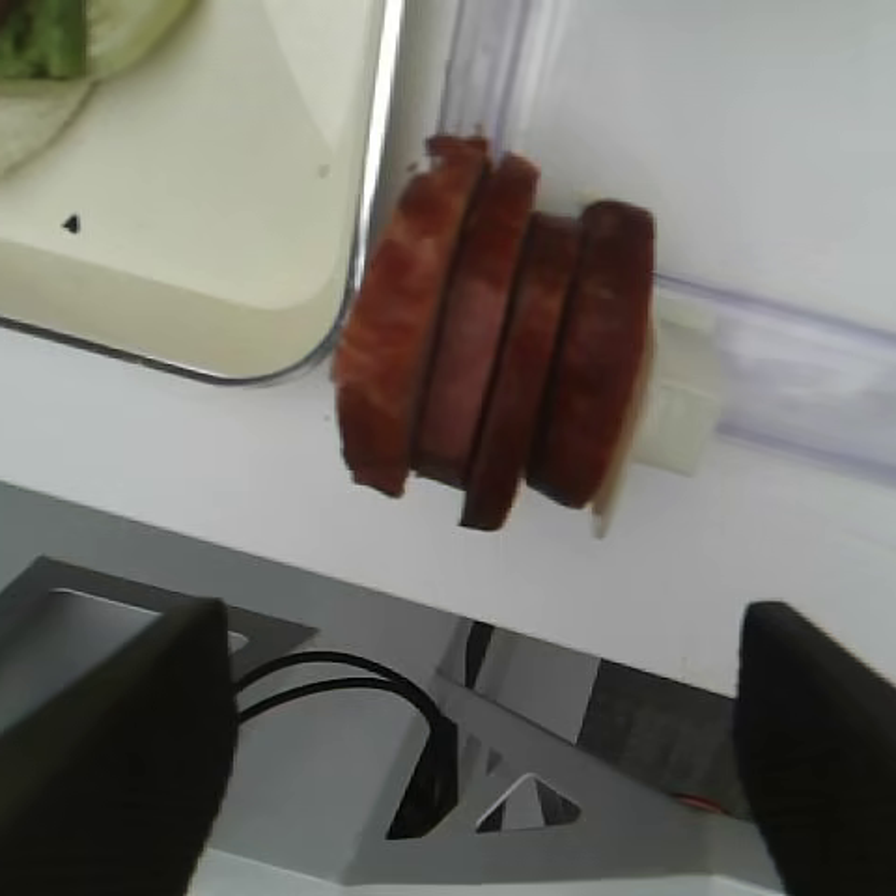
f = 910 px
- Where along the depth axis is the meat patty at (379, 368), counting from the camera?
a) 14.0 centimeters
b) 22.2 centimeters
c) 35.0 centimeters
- a
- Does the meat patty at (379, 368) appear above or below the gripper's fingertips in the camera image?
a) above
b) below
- a
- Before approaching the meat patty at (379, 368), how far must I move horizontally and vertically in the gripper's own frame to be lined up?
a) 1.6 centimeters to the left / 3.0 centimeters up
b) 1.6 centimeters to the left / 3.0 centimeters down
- a
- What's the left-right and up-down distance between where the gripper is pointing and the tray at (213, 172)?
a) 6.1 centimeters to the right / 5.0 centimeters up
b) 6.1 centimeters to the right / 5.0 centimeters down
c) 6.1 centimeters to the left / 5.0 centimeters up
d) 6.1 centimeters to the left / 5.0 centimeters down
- c
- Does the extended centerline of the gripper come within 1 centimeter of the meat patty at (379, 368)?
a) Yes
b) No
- b
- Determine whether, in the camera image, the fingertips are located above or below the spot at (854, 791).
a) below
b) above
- b
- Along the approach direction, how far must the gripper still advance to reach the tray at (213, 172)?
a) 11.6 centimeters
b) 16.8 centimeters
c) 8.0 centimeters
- a
